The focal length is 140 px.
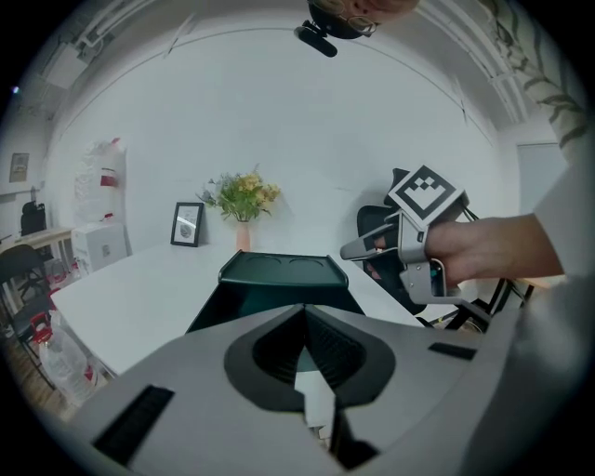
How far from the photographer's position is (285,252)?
2.141 feet

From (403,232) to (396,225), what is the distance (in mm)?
24

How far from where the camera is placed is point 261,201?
1.580 feet

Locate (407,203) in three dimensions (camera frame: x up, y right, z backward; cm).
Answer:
(3.7, 12.3, -13.5)

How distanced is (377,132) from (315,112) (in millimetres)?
341

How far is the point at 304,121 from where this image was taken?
545 millimetres

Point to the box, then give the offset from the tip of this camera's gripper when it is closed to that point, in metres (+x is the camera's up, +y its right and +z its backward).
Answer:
(276, 269), offset (-0.018, -0.056, -0.182)

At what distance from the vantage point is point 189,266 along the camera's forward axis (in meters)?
0.384

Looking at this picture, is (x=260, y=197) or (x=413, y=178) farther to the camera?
(x=260, y=197)

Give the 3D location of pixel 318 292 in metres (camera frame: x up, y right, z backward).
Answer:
(-0.106, 0.036, -0.249)

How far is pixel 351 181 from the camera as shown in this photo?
2.046 ft

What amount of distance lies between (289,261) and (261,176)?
43.3cm

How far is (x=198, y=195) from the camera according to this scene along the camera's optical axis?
22.26 inches

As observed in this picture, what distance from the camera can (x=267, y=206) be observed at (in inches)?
19.95

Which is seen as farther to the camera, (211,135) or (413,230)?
(211,135)

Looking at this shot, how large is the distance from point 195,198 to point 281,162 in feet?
1.436

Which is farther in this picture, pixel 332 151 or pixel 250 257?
pixel 332 151

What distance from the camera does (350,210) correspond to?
2.125ft
